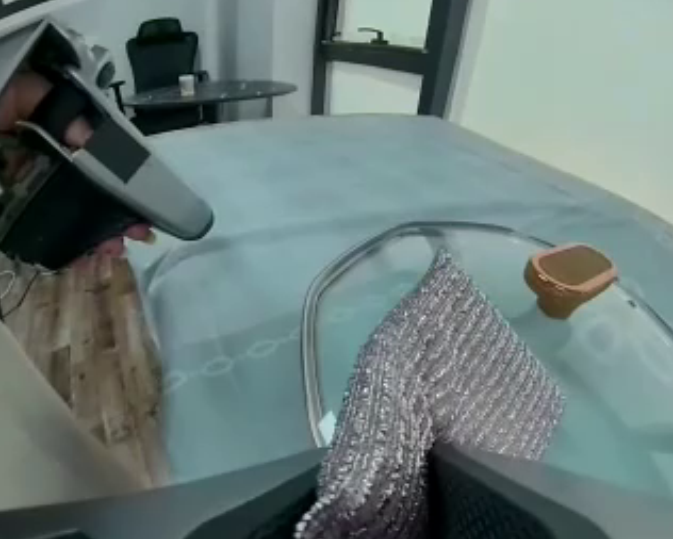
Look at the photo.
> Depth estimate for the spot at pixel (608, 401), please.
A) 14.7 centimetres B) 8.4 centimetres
A)
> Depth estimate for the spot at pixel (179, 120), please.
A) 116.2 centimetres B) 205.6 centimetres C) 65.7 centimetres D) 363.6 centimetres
B)
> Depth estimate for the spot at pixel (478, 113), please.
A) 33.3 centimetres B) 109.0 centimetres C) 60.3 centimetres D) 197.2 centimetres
B)
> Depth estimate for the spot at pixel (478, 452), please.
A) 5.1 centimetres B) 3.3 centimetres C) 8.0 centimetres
C)
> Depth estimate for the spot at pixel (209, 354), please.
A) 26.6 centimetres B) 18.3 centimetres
B)
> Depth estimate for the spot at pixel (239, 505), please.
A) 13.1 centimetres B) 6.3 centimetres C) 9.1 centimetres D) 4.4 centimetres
B)
